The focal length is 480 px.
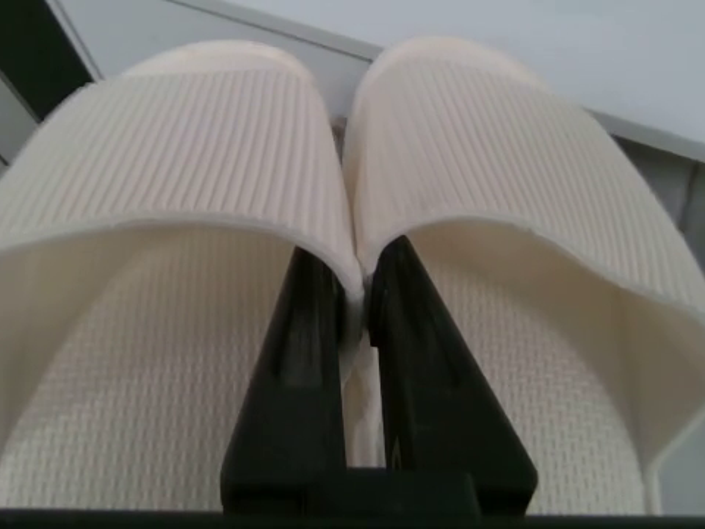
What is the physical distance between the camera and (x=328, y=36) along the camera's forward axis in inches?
16.19

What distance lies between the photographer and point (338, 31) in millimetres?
412

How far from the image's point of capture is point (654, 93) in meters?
0.38

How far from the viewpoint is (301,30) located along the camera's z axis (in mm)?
418

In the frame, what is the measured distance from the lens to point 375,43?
0.40m

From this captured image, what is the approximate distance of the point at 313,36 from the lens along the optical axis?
41.3cm

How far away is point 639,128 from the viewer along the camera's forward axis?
1.176ft
